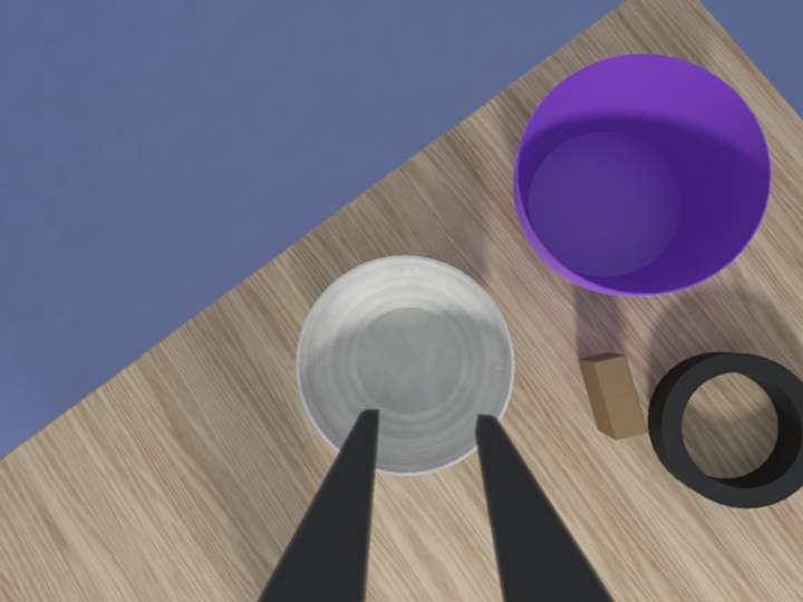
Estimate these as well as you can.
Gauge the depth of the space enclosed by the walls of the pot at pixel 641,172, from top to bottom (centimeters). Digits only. 7
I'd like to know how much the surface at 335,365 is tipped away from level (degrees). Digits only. 44
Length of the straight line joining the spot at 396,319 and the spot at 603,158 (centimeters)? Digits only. 20
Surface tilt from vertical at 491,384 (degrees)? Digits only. 33
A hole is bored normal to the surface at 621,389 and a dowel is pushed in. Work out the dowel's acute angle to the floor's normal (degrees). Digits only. 0
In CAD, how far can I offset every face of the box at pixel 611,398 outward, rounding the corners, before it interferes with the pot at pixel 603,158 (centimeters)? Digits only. 4
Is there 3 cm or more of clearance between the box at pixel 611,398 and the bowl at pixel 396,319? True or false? True
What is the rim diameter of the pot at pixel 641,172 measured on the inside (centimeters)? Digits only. 15
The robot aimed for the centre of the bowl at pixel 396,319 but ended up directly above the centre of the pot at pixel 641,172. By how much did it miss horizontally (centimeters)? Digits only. 19
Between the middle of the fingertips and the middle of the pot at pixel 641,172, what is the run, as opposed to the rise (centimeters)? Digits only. 17
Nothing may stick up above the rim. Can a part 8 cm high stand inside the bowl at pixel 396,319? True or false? False
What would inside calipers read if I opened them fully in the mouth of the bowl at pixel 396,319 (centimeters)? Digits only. 14
